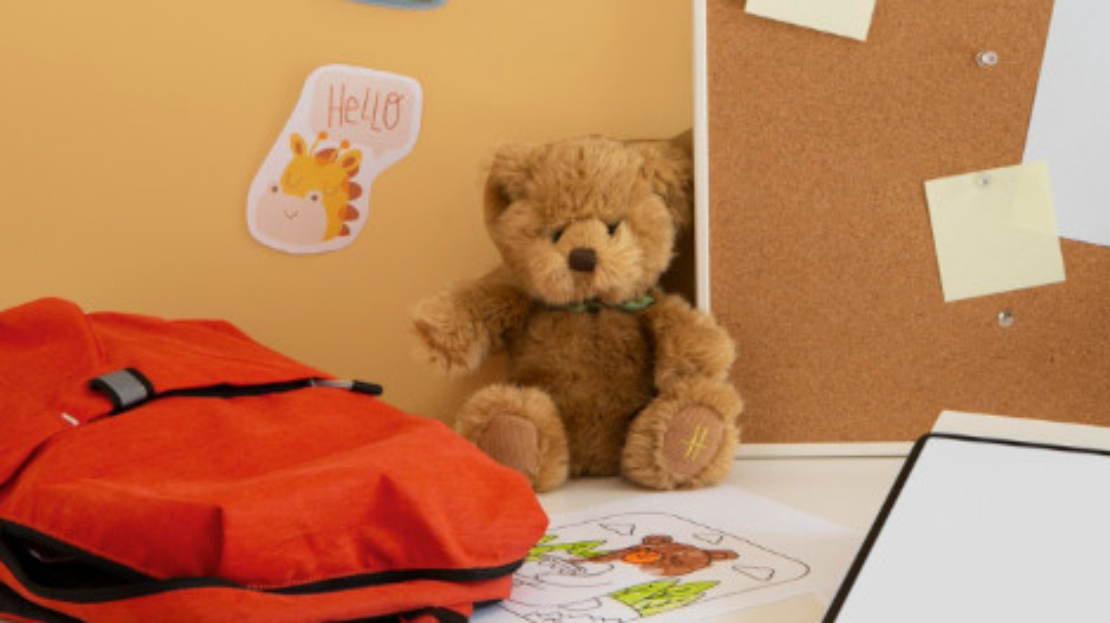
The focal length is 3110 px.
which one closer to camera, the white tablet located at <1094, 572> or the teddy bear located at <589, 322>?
The white tablet
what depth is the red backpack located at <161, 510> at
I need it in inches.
Roughly 62.1 in
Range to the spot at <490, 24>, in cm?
Roughly 191.6 cm
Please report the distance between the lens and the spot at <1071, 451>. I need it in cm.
Roughly 172.2 cm
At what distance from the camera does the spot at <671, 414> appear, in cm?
Roughly 184.7 cm
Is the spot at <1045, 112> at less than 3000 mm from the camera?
Yes
